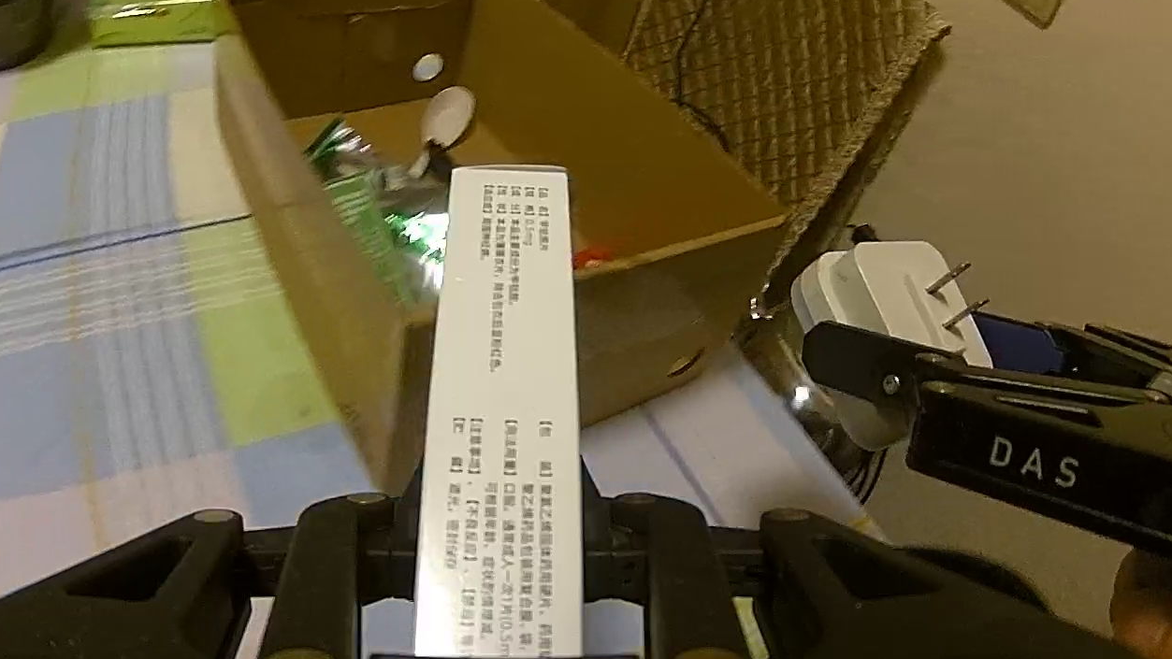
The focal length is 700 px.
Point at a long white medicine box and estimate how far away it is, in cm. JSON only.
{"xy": [506, 378], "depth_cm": 11.1}
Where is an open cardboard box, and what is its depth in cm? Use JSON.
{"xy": [352, 303], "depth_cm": 26.5}
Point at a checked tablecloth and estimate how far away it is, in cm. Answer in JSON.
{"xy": [6, 312], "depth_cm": 33.2}
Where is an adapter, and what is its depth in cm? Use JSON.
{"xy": [894, 293], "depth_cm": 18.4}
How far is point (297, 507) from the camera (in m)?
0.301
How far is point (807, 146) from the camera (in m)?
0.766
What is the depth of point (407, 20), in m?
0.494
